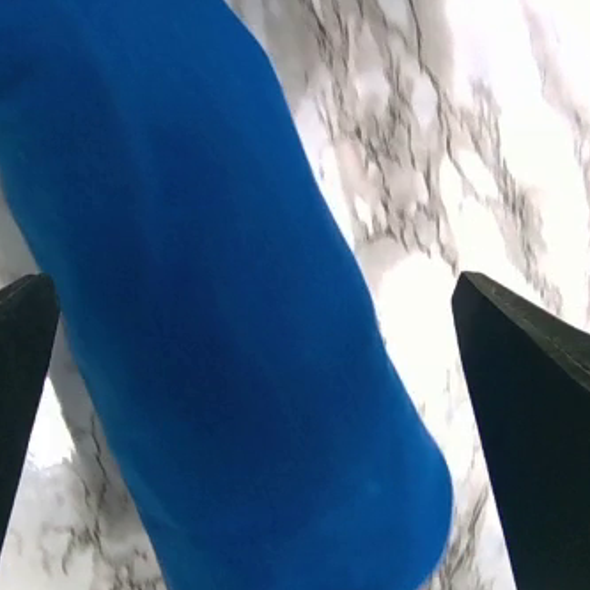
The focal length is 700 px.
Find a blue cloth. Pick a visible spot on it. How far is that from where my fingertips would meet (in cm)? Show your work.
Where the fingertips would meet: pixel (252, 290), depth ≈ 14.9 cm
Blue cloth: pixel (282, 465), depth ≈ 16.0 cm
Ahead = object depth − fingertip depth = 16.0 − 14.9 = 1.1 cm
Right of the fingertips ≈ 0.6 cm
Down from the fingertips ≈ 4.2 cm
Total distance = √(ahead² + right² + down²) = √(1.1² + 0.6² + 4.2²) = 4.4 cm
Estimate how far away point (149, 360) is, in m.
0.154
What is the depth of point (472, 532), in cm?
31.4
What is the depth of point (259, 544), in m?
0.167
